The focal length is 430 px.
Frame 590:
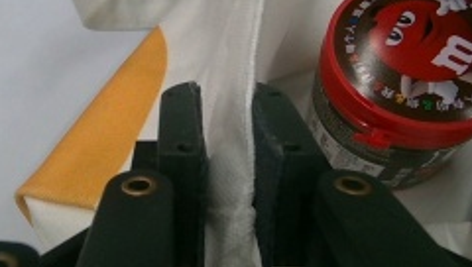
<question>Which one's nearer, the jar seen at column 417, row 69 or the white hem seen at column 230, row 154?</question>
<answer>The white hem is closer to the camera.</answer>
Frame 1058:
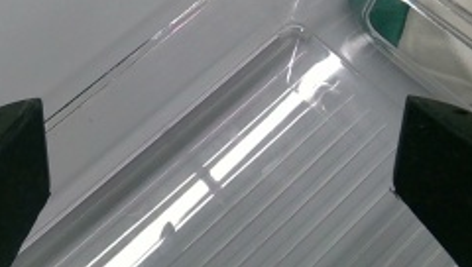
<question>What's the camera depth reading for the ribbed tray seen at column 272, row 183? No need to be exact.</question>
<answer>It's roughly 21 cm from the lens.</answer>
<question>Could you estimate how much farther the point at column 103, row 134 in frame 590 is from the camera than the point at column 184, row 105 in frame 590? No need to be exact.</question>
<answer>Around 7 cm deeper.</answer>
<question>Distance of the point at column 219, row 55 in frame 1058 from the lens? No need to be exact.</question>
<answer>I'd estimate 23 cm.</answer>
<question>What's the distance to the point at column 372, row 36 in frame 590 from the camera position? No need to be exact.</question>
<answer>It's 16 cm away.</answer>
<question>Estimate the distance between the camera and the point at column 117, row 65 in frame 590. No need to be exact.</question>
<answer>24 cm, roughly.</answer>
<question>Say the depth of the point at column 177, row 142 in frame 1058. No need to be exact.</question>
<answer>Depth: 21 cm.</answer>
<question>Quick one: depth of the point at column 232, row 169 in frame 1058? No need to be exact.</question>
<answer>I'd say 21 cm.</answer>
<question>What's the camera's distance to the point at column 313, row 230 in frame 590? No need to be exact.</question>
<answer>8 cm.</answer>
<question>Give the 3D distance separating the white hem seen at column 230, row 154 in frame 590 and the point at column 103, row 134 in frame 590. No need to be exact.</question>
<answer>Looks like 10 cm.</answer>
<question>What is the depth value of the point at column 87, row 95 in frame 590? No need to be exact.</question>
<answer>24 cm from the camera.</answer>
